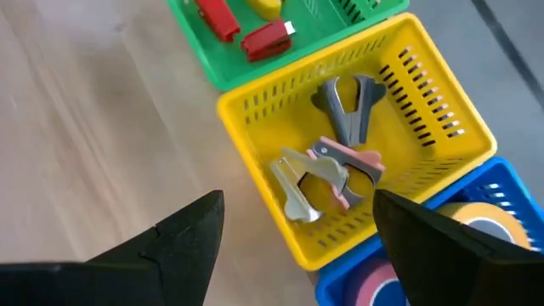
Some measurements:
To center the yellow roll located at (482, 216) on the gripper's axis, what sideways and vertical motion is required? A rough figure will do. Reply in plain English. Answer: That's 118 mm right and 41 mm down.
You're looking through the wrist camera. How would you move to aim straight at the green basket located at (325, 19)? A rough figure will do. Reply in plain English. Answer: That's 32 mm right and 81 mm up.
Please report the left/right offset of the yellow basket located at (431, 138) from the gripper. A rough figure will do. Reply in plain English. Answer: 111 mm right, roughly.
